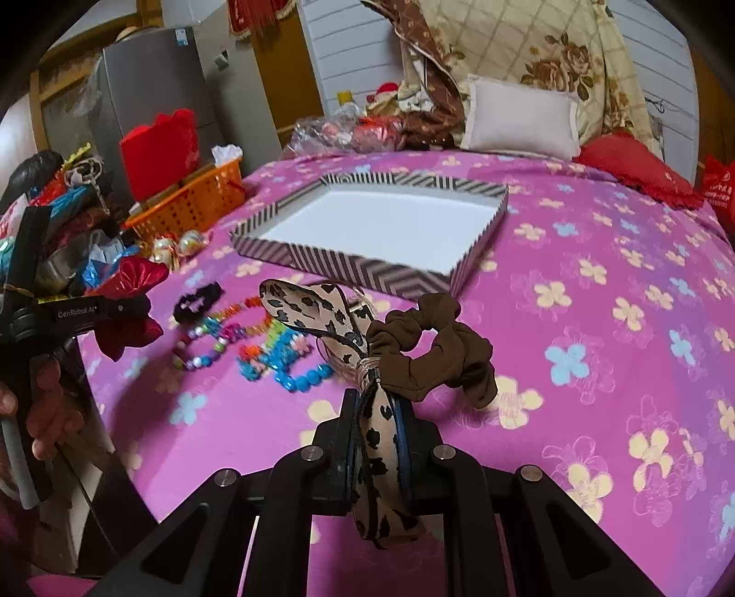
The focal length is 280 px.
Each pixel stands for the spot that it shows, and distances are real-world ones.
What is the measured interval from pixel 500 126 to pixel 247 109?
54.16 inches

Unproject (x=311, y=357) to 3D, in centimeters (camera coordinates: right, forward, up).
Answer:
(-4.5, 21.6, -2.4)

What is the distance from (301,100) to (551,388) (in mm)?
1558

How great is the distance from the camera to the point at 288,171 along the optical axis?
28.18 inches

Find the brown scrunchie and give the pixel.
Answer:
[432, 349]

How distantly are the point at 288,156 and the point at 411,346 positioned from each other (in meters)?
1.159

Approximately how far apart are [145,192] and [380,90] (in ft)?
3.288

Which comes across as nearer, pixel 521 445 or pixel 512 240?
pixel 521 445

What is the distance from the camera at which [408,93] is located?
2.613 ft

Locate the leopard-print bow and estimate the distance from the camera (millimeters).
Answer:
(322, 312), 138 millimeters

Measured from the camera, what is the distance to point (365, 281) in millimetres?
255

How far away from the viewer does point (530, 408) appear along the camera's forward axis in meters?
0.152

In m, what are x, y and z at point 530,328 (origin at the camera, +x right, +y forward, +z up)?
(0.124, 0.195, -0.002)

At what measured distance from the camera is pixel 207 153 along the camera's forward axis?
1.066 meters

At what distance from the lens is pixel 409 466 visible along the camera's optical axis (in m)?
0.072

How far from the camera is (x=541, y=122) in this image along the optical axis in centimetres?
61.1

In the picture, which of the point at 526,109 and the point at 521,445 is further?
the point at 526,109

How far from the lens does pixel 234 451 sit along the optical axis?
0.168m

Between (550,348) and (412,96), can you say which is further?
(412,96)
